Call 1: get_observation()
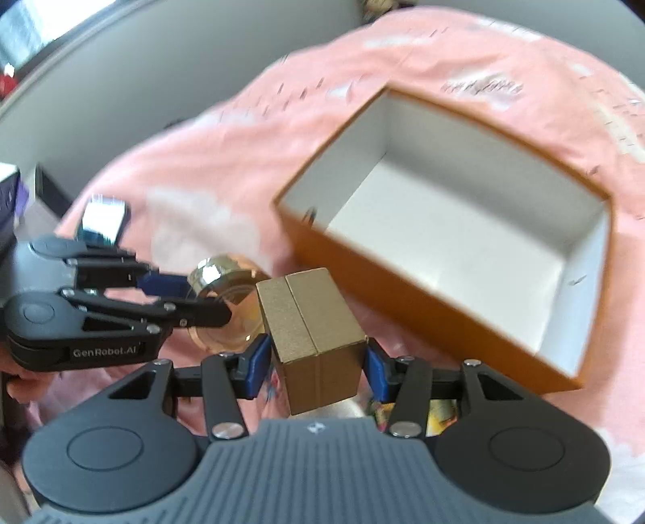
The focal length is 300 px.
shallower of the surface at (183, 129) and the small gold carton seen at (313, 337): the small gold carton seen at (313, 337)
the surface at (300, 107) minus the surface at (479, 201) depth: 134 millimetres
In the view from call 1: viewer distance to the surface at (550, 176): 240 millimetres
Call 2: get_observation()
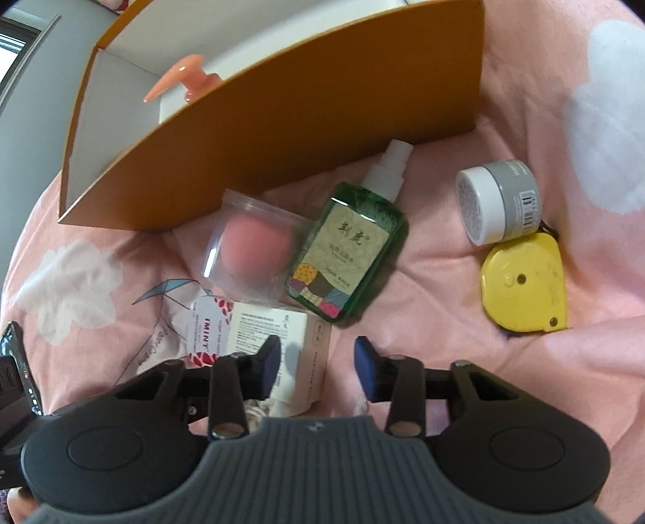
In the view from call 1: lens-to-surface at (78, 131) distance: 862 millimetres
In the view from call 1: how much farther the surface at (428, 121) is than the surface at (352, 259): 71 millimetres
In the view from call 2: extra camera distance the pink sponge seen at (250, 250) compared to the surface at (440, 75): 67 millimetres
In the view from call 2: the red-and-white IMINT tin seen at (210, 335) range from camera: 226 millimetres
